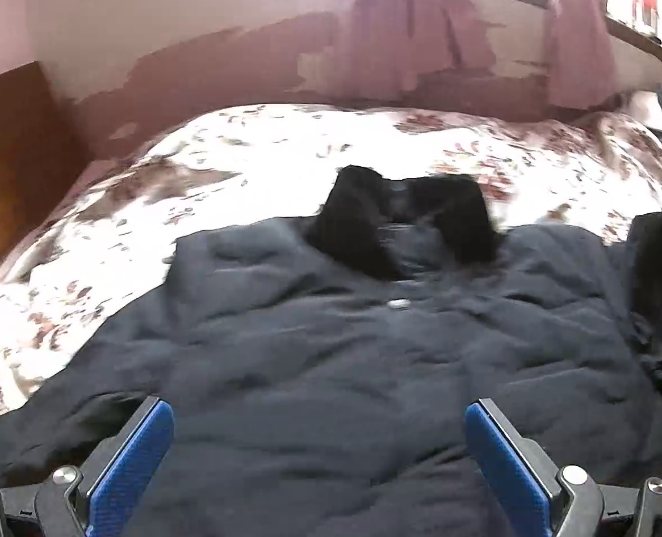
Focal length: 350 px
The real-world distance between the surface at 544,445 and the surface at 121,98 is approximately 151.1 centimeters.
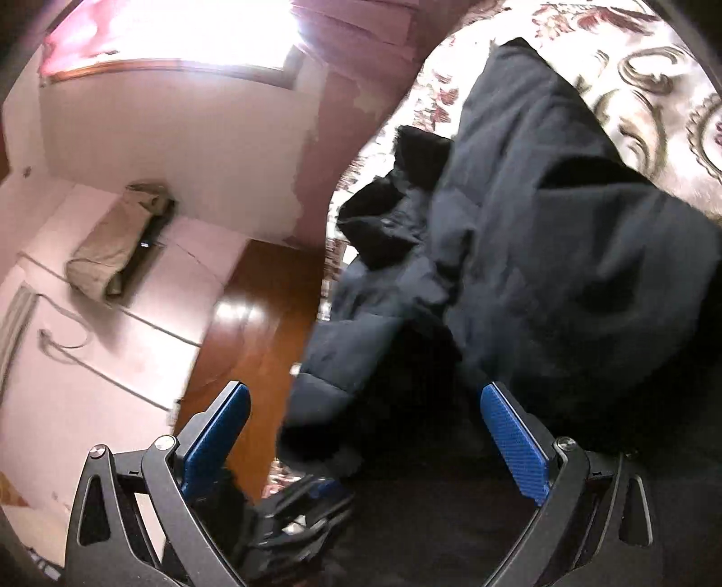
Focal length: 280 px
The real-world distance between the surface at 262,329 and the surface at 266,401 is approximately 35.7 centimeters.
